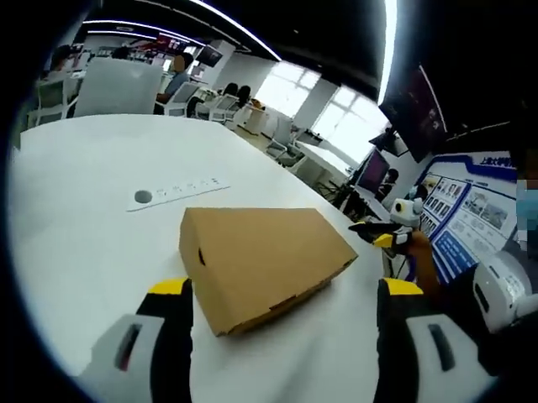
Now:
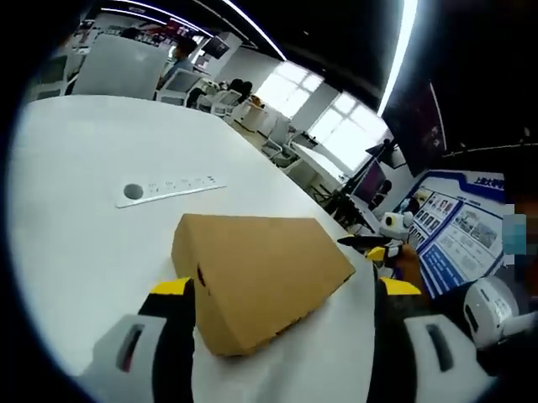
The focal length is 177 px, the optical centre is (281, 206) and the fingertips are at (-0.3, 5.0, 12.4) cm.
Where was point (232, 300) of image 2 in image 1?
[232, 279]
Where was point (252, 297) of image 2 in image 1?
[250, 275]
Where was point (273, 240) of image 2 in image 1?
[273, 228]
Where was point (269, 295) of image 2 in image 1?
[267, 274]
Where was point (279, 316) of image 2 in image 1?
[276, 291]
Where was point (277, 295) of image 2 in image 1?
[275, 274]
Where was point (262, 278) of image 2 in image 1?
[260, 259]
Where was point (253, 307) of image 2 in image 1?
[251, 283]
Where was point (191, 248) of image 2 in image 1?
[195, 237]
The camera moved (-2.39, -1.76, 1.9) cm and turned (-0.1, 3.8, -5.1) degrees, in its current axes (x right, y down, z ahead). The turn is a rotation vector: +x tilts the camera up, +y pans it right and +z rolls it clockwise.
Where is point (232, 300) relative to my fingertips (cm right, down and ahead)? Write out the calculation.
Match in image 1: (232, 279)
Lens distortion: too large to triangulate
Depth by eye ≈ 13.9 cm
Right of the camera ≈ -4.4 cm
Down from the camera ≈ 8.5 cm
From the fingertips = (right, down, depth) - fingertips = (-4.4, 8.5, 13.9) - (-0.3, 5.0, 12.4) = (-4.1, 3.5, 1.5) cm
Would the fingertips close on that exact spot? no
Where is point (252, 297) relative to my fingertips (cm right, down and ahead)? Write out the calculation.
Match in image 1: (250, 275)
Lens distortion: too large to triangulate
Depth by eye ≈ 15.4 cm
Right of the camera ≈ -2.8 cm
Down from the camera ≈ 8.9 cm
From the fingertips = (right, down, depth) - fingertips = (-2.8, 8.9, 15.4) - (-0.3, 5.0, 12.4) = (-2.5, 3.9, 3.0) cm
Would the fingertips close on that exact spot? no
